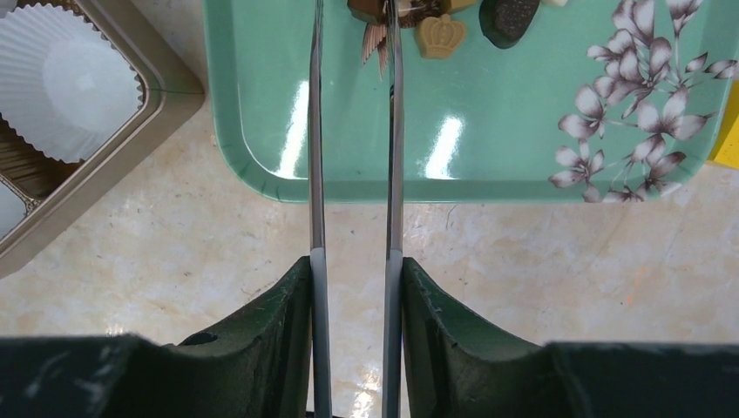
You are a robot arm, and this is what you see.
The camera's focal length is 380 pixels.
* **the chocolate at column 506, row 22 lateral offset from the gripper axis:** right 8.0 centimetres
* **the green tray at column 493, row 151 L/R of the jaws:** right
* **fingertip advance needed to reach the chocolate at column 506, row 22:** 13.4 centimetres
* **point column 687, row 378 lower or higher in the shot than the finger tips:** lower
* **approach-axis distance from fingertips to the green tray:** 10.7 centimetres
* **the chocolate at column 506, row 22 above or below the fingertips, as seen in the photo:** above
